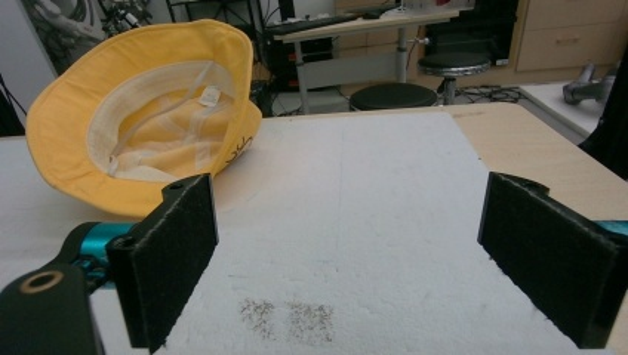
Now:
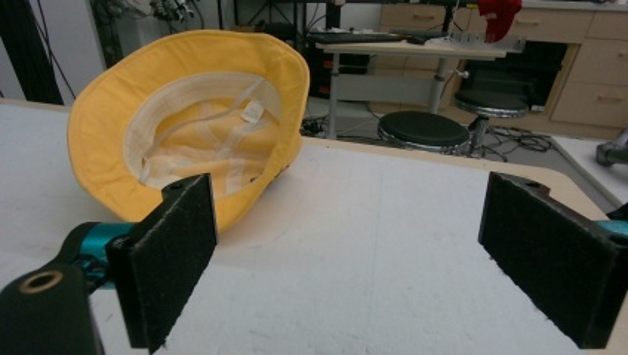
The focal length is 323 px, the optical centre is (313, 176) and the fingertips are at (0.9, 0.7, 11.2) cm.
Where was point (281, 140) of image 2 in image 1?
[235, 110]
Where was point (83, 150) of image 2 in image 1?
[46, 152]
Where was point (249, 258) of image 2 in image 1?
[224, 220]
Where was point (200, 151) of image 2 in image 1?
[167, 143]
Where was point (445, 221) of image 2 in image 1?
[404, 158]
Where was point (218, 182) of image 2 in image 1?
[188, 166]
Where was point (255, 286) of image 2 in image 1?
[231, 241]
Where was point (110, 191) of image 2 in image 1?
[79, 185]
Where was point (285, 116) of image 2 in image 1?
[236, 90]
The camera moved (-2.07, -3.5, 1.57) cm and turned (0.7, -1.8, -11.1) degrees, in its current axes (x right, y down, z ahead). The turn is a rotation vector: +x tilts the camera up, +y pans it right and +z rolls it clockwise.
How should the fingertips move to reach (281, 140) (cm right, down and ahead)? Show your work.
Same point in image 1: (235, 110)
Lens distortion: small
Without the rotation = (235, 110) rotated by (-0.7, 1.8, 11.1) degrees = (259, 102)
Disparity in y = 102 - 140 = -38 px
Pixels from centre = 102 - 176 = -74 px
Depth = (focal length * move down - pixels from centre * move ahead) / disparity = (323 * (-3.5) - (-74) * 1.57) / (-38) = (-1130.5 - (-116.18)) / (-38) = -1014.32 / (-38) = 26.7 cm
Right of the camera = (x - centre x) * depth / focal length = (281 - 313) * 26.7 / 323 = -2.6 cm
Down from the camera = (y - centre y) * depth / focal length = (140 - 176) * 26.7 / 323 = -3.0 cm
Offset = (right, down, depth) - fingertips = (-2.6, -3.0, 26.7) - (0.9, 0.7, 11.2) = (-3.5, -3.7, 15.5) cm
Between the fingers? no
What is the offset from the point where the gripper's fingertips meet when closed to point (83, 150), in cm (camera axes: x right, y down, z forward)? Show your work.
Same point in image 1: (46, 152)
Lens distortion: small
Without the rotation = (46, 152) rotated by (-0.7, 1.8, 11.1) degrees = (72, 108)
Disparity in y = 108 - 150 = -42 px
Pixels from centre = 108 - 176 = -68 px
Depth = (focal length * move down - pixels from centre * move ahead) / disparity = (323 * (-3.5) - (-68) * 1.57) / (-42) = (-1130.5 - (-106.76)) / (-42) = -1023.74 / (-42) = 24.4 cm
Right of the camera ~ -17.6 cm
Down from the camera ~ -2.0 cm
Offset = (right, down, depth) - fingertips = (-17.6, -2.0, 24.4) - (0.9, 0.7, 11.2) = (-18.5, -2.7, 13.2) cm
Between the fingers? no
